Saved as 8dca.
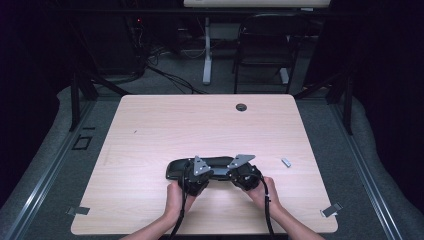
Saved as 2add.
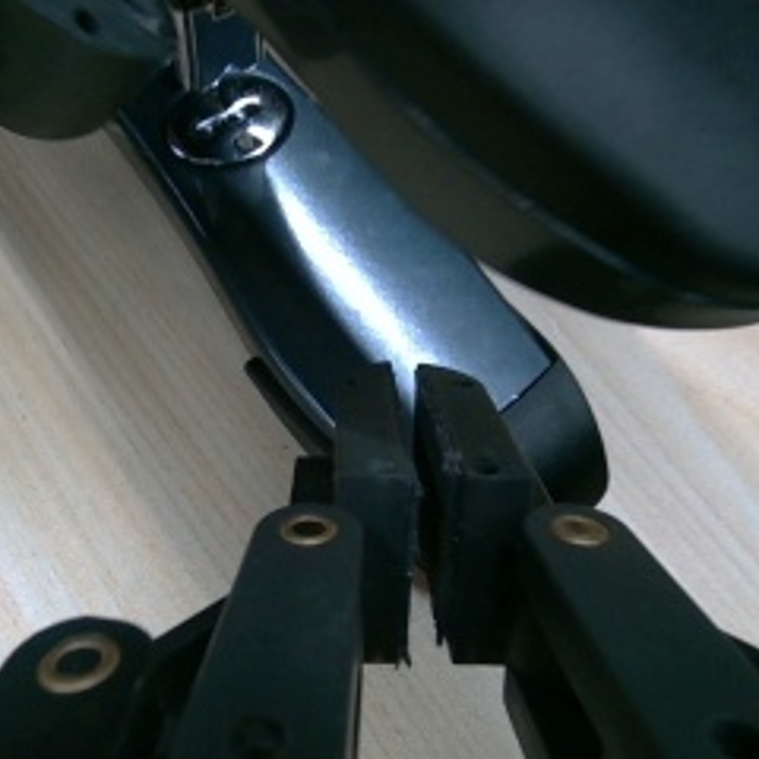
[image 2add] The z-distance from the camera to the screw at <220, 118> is 144 millimeters.
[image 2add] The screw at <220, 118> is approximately 25 millimeters in width.
